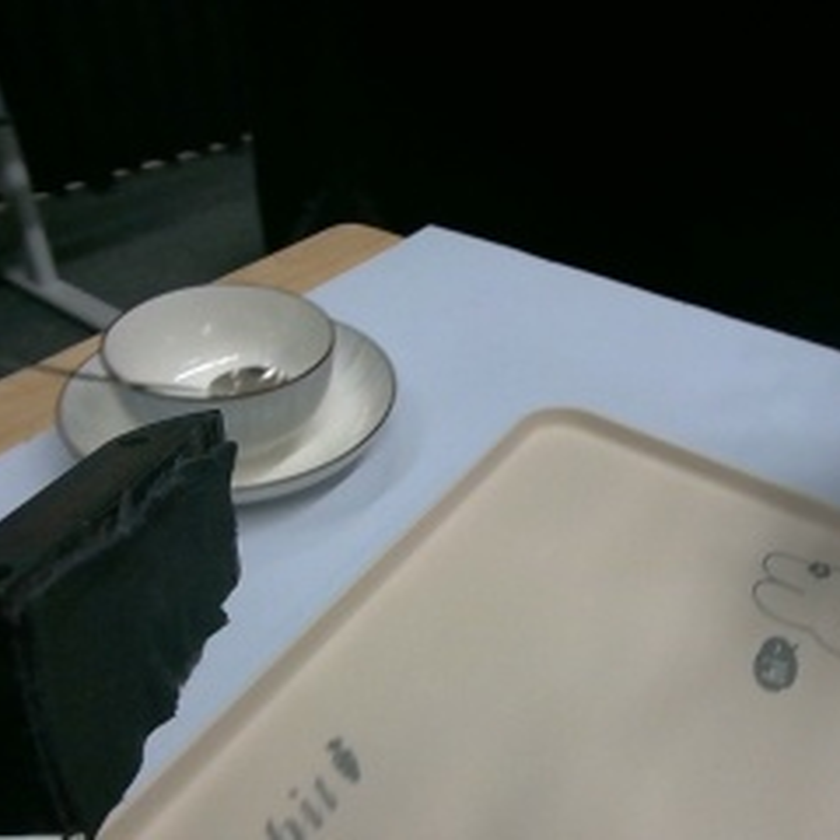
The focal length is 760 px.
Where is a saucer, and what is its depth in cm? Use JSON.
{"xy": [278, 470], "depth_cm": 40.9}
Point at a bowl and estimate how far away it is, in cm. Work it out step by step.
Pixel: (218, 348)
Endpoints: (107, 330), (328, 385)
Size in the image = sqrt((328 - 107)**2 + (385 - 330)**2) = 228 px
Real size ~ 11.8 cm
Distance = focal length * real size / size in the image = 760 * 11.8 / 228 = 39.3 cm
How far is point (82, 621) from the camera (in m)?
0.064
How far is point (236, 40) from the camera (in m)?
2.429
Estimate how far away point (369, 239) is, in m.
0.724
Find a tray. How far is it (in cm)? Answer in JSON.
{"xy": [642, 652], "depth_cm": 34.2}
